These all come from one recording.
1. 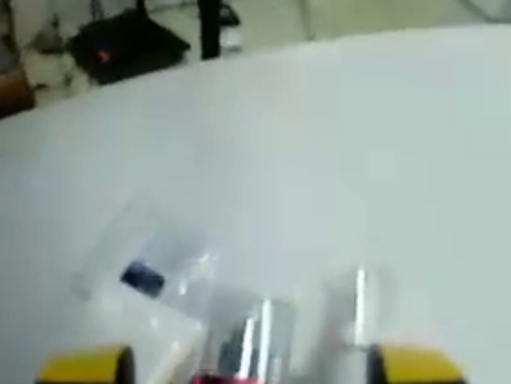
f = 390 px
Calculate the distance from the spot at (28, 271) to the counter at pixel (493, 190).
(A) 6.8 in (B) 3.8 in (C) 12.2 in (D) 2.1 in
(C)
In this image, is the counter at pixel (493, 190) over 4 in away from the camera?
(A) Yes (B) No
(A)
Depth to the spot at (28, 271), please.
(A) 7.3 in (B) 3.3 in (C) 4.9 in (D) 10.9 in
(A)
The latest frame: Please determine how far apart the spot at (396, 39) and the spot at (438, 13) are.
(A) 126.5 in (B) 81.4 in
(B)
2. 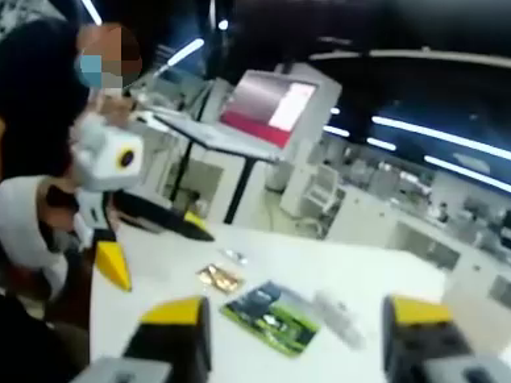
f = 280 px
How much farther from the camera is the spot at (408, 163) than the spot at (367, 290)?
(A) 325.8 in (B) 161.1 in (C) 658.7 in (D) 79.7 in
(B)
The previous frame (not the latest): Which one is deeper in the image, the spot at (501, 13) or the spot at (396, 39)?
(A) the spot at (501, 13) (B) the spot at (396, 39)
(A)
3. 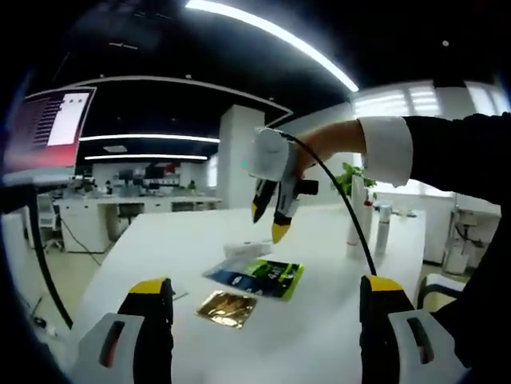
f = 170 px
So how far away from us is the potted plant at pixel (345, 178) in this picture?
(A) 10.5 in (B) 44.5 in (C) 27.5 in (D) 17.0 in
(B)
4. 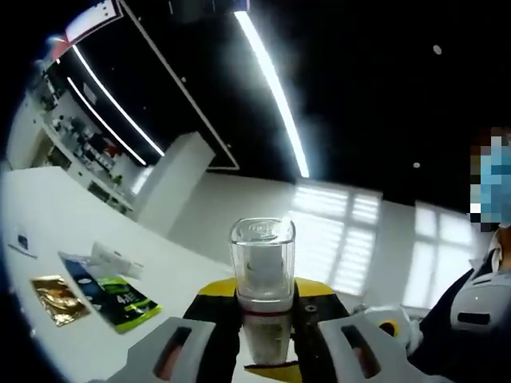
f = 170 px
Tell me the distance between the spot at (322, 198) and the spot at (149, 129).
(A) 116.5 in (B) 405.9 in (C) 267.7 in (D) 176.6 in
(D)
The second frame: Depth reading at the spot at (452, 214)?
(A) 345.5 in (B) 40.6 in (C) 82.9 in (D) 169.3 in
(D)
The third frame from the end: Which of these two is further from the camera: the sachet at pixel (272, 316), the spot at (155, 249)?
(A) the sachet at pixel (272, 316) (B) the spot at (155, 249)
(B)
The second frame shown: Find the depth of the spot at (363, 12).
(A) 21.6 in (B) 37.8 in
(A)
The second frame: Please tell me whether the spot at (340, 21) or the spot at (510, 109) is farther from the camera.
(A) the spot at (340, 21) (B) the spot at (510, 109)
(B)
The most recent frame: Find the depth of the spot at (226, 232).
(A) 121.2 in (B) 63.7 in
(A)
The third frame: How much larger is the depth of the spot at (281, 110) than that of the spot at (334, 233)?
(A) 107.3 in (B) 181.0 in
(A)
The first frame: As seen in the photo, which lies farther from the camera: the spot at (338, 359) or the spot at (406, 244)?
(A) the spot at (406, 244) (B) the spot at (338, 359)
(A)
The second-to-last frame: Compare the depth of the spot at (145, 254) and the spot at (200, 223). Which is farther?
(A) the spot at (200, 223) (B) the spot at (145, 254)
(A)
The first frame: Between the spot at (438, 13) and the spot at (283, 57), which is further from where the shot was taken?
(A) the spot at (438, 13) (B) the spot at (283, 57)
(A)
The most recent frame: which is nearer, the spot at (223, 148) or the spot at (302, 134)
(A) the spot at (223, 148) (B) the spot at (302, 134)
(B)
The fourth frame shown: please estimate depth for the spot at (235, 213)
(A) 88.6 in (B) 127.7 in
(B)
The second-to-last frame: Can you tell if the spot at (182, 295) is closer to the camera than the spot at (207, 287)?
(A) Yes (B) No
(A)
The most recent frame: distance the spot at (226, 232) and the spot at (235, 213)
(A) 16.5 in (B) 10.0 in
(A)
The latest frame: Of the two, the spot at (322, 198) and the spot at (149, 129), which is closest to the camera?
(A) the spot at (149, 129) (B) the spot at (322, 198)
(B)
